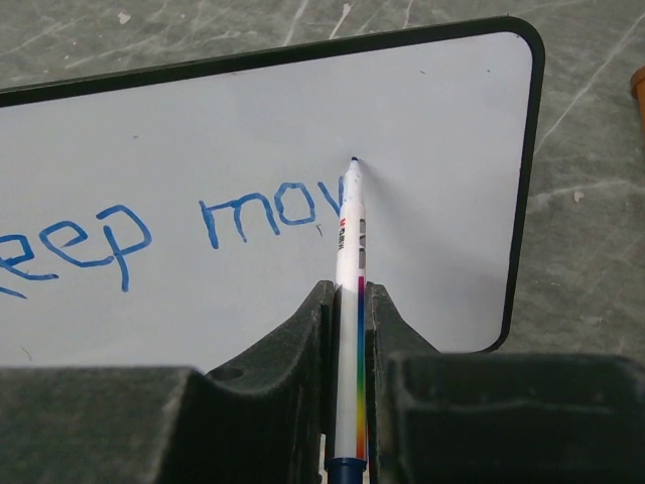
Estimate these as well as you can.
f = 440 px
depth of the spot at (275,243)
21.8cm
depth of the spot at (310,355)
9.0cm
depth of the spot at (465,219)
22.1cm
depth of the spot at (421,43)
17.0cm
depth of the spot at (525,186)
21.1cm
